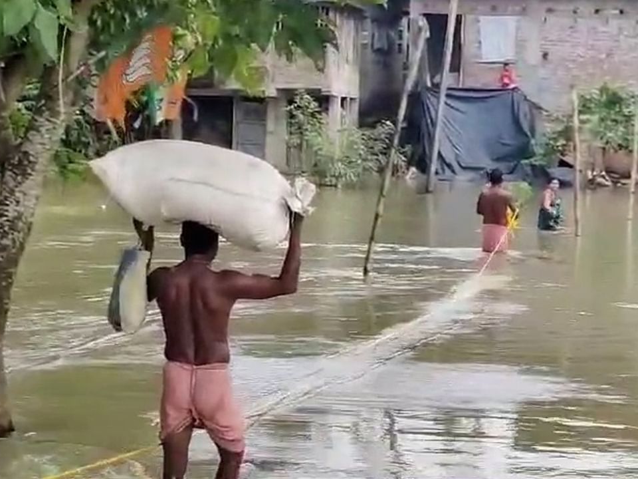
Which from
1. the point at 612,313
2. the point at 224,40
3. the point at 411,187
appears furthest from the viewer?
the point at 411,187

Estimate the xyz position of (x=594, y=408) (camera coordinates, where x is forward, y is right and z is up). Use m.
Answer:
(9.22, 1.73, -1.06)

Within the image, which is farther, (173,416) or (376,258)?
(376,258)

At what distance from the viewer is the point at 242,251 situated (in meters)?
18.0

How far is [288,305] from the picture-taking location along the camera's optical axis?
13.7 meters

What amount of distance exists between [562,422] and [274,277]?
3.07 m

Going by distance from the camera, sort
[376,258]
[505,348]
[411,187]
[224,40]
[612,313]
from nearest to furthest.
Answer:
1. [224,40]
2. [505,348]
3. [612,313]
4. [376,258]
5. [411,187]

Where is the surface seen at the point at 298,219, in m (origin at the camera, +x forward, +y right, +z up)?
(6.30, -0.09, 0.09)

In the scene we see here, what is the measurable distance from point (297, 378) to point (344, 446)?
2167 mm

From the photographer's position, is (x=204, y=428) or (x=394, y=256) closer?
(x=204, y=428)

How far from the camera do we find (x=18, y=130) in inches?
369

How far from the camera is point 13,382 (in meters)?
9.75

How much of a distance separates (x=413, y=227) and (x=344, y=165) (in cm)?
1216

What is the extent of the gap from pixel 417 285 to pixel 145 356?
5.19m

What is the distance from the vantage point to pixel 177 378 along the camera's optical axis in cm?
628

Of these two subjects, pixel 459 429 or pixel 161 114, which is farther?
pixel 161 114

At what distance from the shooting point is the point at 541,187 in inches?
1468

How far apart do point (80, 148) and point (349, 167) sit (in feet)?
64.3

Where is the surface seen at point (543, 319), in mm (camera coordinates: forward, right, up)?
(13104, 2003, -715)

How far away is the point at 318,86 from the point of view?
3788cm

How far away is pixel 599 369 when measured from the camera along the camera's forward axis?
10.6 metres

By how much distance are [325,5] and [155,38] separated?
106 cm

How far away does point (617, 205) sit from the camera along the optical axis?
29.8 m
